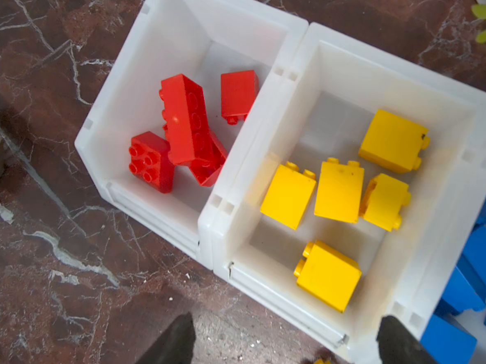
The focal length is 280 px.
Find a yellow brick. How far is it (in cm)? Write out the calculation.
Location: (291, 188)
Edges: (277, 220), (299, 172)
Size in pixels = √((299 − 277)² + (220 − 172)²) = 53 px
Real size ≈ 3.8 cm
Depth = focal length × real size ÷ size in pixels = 280 × 3.8 ÷ 53 = 20.1 cm
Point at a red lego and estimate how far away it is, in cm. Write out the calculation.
Location: (241, 82)
Edges: (239, 72), (240, 120)
Size in pixels = √((240 − 239)² + (120 − 72)²) = 48 px
Real size ≈ 4.1 cm
Depth = focal length × real size ÷ size in pixels = 280 × 4.1 ÷ 48 = 23.9 cm
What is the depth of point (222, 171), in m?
0.178
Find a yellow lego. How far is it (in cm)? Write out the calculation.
Location: (395, 139)
Edges: (367, 131), (418, 153)
Size in pixels = √((418 − 367)² + (153 − 131)²) = 56 px
Real size ≈ 3.9 cm
Depth = focal length × real size ÷ size in pixels = 280 × 3.9 ÷ 56 = 19.5 cm
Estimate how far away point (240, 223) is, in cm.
19.3
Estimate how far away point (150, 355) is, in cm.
7.4
